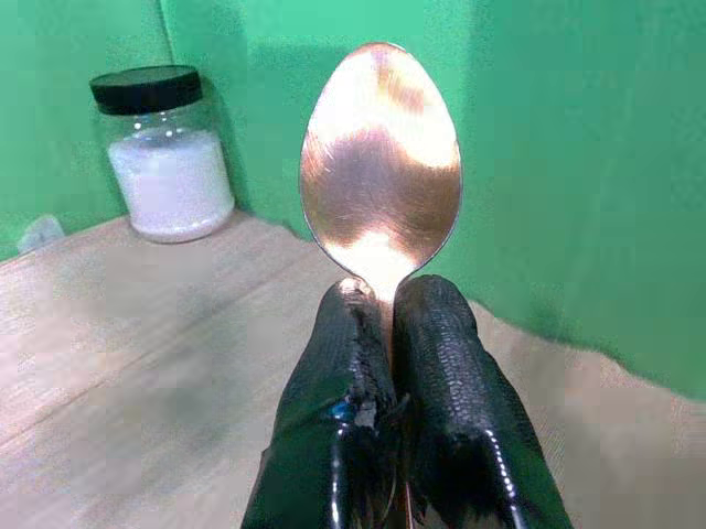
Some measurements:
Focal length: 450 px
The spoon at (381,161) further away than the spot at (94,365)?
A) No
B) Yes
A) No
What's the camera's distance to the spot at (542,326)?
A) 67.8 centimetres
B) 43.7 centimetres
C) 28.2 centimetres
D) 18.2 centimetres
C) 28.2 centimetres
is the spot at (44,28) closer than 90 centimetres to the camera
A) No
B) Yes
B) Yes
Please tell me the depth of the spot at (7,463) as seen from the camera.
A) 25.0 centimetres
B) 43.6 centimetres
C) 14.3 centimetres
A) 25.0 centimetres
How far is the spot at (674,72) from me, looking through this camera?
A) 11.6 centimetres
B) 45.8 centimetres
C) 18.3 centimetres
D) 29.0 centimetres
C) 18.3 centimetres
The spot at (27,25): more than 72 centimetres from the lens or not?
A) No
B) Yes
A) No
